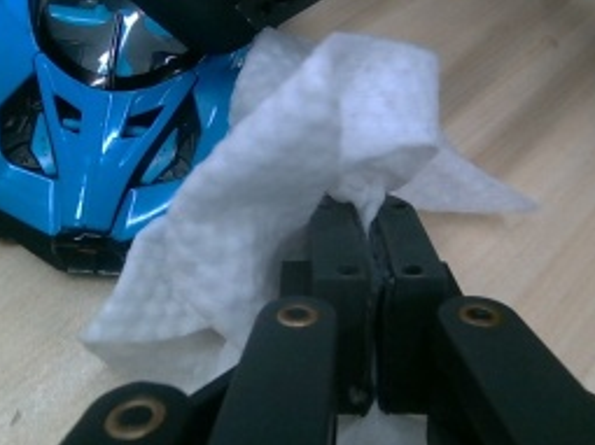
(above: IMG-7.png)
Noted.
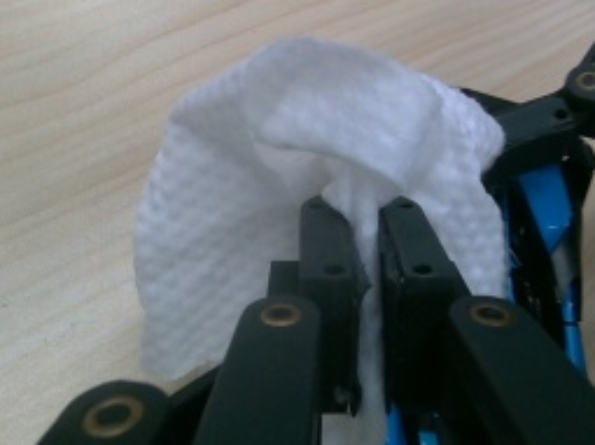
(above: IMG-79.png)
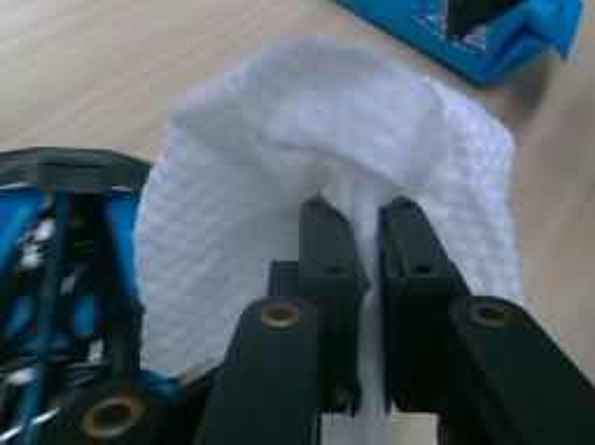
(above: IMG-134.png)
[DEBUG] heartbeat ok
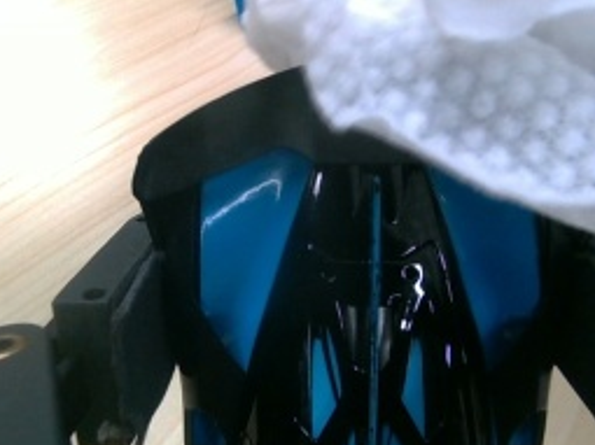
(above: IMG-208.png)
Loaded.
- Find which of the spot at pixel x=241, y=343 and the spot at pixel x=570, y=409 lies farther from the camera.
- The spot at pixel x=570, y=409
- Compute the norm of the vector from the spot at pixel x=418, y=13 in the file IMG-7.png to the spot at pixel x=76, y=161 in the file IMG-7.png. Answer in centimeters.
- 11.3 centimeters
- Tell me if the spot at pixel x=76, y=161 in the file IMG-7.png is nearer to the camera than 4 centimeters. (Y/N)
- N
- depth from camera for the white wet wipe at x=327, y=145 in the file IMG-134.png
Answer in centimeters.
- 8.6 centimeters
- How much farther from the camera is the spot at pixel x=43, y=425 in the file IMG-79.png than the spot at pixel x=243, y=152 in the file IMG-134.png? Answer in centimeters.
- 2.8 centimeters
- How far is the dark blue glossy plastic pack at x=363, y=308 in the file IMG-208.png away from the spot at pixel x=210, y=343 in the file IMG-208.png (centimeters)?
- 2.4 centimeters
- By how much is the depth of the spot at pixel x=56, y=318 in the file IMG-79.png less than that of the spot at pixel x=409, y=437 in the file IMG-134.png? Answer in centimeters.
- 3.4 centimeters
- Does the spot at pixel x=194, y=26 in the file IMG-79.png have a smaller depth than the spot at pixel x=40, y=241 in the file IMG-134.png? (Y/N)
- N
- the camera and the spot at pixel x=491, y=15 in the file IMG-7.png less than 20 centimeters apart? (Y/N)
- Y
